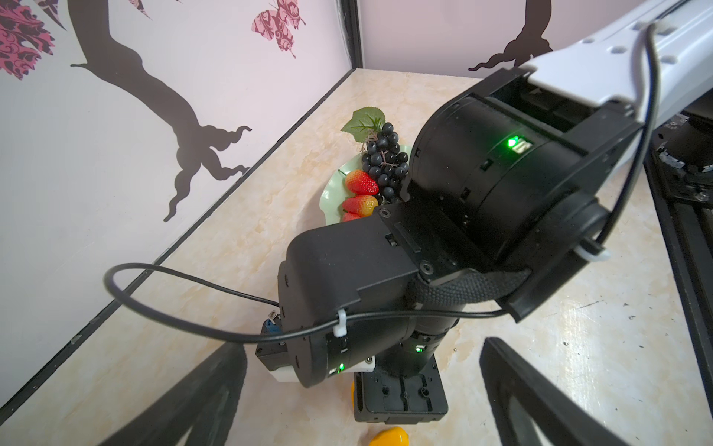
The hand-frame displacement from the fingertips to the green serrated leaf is one inch right, one inch up and fifteen inches forward.
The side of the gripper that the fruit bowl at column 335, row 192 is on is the left.
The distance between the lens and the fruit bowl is sixteen inches.
